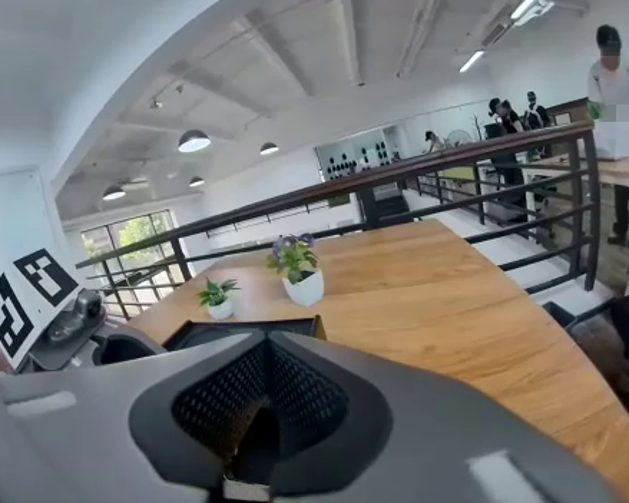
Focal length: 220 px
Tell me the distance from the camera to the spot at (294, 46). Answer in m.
2.91 meters

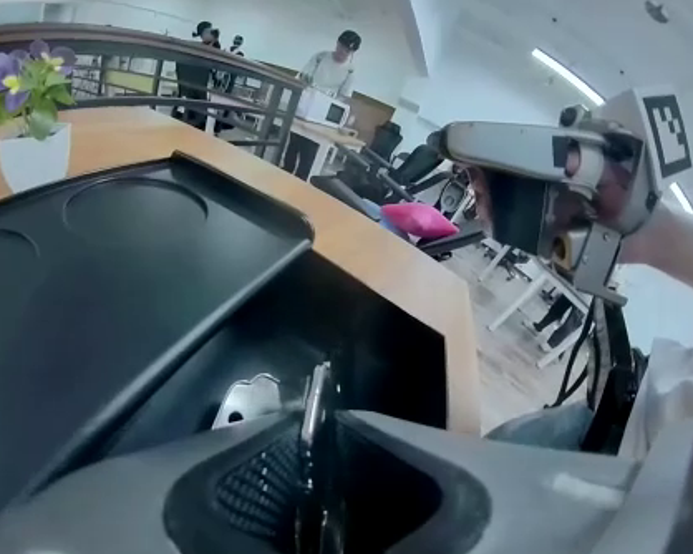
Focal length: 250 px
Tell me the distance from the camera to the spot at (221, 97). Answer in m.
1.56 meters

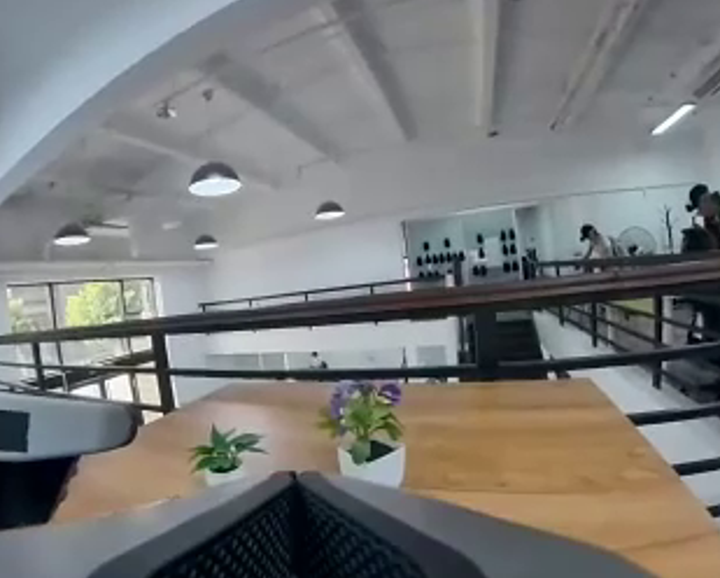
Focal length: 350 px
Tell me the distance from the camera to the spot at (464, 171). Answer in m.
5.58 meters

